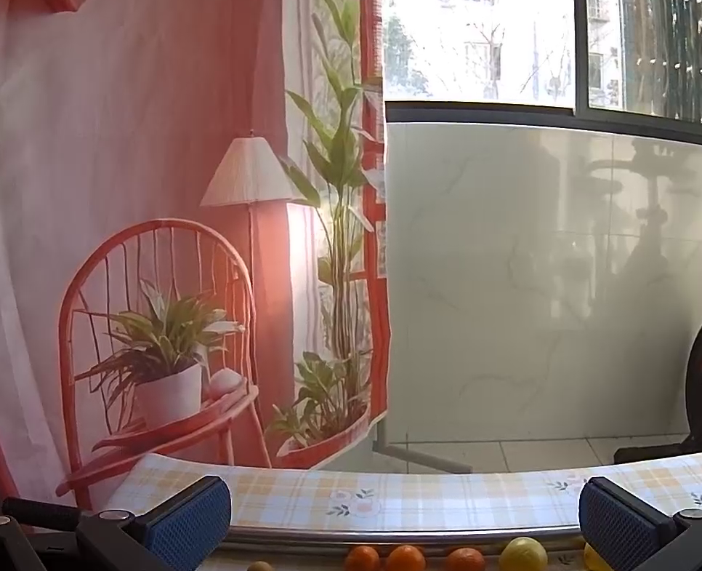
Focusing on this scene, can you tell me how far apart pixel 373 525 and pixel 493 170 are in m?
1.16

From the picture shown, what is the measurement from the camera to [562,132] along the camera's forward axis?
1.44 meters

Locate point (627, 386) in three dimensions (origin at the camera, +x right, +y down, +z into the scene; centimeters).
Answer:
(88.3, 30.8, 156.3)

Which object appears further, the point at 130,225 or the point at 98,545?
the point at 130,225

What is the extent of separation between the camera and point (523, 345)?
156.3 cm

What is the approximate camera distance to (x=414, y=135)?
1466 millimetres

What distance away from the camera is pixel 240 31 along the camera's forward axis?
0.90m

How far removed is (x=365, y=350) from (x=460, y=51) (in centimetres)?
94.3

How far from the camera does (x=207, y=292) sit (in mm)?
912

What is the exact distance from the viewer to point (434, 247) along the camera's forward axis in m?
1.52

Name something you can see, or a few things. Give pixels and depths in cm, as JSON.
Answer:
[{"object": "table", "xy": [486, 502], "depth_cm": 58.2}, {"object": "lemon", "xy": [522, 561], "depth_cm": 43.2}]

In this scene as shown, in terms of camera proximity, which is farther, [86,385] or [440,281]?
[440,281]

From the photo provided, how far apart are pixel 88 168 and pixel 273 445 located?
671mm

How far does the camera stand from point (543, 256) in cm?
151.3

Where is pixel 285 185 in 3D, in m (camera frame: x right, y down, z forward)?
(-0.129, -0.195, 1.049)

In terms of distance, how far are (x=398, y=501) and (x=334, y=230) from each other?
71.7 centimetres

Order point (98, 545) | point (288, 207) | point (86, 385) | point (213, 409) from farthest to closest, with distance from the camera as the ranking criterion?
point (288, 207)
point (213, 409)
point (86, 385)
point (98, 545)

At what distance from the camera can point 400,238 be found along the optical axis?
151.8cm
